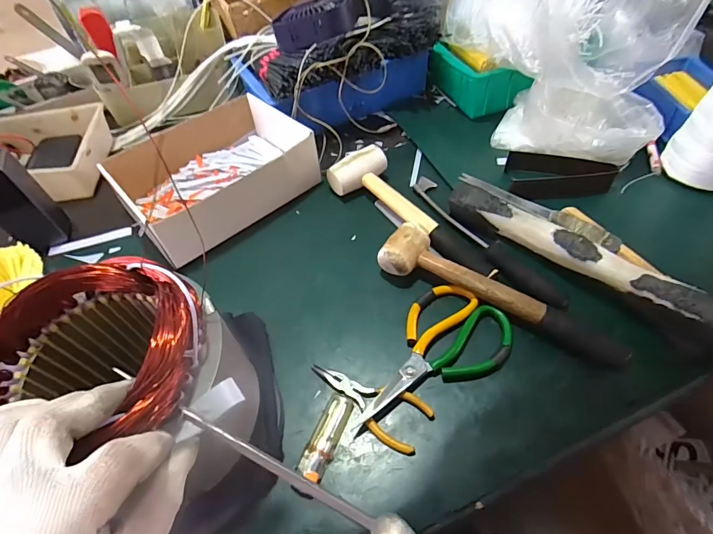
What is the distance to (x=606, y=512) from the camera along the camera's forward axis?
848 millimetres

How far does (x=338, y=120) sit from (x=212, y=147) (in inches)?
8.30

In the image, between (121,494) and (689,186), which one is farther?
(689,186)

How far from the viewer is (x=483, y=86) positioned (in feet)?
2.016

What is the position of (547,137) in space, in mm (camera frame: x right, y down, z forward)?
(259, -175, 539)

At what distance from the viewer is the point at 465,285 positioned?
42.7cm

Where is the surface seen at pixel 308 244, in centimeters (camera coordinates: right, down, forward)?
(-6.2, -2.9, 51.8)

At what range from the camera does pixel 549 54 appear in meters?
0.484

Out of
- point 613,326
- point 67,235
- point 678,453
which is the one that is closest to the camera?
point 613,326

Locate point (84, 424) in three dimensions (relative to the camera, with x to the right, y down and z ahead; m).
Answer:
(-0.133, 0.077, 0.195)

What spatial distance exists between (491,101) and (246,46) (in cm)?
41.1

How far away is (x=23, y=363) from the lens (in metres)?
0.267

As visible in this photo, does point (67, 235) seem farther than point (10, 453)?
Yes

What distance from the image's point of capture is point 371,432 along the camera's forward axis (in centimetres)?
36.1

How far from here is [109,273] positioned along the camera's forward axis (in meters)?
0.281

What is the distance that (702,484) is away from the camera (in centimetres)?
90.1

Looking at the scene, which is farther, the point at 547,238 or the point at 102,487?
the point at 547,238

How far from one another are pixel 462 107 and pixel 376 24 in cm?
19.1

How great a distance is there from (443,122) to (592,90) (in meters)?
0.219

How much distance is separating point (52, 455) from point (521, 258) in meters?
0.437

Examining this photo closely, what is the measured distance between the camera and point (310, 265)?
49.6 centimetres

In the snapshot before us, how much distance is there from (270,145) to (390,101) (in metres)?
0.230

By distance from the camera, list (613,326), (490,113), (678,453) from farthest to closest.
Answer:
(678,453) → (490,113) → (613,326)
